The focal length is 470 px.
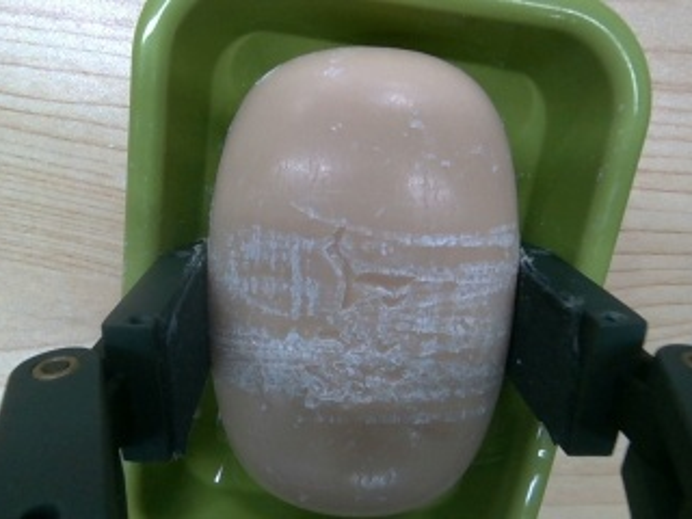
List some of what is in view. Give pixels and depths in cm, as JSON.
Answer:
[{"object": "green soap dish", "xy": [165, 130], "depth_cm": 8.7}, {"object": "beige soap bar", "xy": [366, 269], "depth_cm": 7.4}]

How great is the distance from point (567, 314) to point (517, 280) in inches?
0.60

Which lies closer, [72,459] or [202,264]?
[72,459]

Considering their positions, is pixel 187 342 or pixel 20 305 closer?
pixel 187 342

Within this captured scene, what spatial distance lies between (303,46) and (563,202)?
0.060 m

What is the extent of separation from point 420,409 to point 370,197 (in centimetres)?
3.7

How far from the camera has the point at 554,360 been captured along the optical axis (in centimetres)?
7.7

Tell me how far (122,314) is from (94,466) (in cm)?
2.4

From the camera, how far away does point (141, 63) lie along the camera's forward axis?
81 millimetres

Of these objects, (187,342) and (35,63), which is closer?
(187,342)

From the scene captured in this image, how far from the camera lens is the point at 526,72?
4.26 inches

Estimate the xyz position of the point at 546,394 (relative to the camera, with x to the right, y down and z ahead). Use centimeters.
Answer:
(3.3, 2.2, 7.9)

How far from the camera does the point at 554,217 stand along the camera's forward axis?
9.3 cm

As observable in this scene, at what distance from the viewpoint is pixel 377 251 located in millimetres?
73

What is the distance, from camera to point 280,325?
7.8 centimetres

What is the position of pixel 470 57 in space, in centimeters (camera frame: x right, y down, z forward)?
(2.8, -4.6, 10.8)

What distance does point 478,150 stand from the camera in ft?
0.249

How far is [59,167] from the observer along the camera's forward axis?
0.383 ft
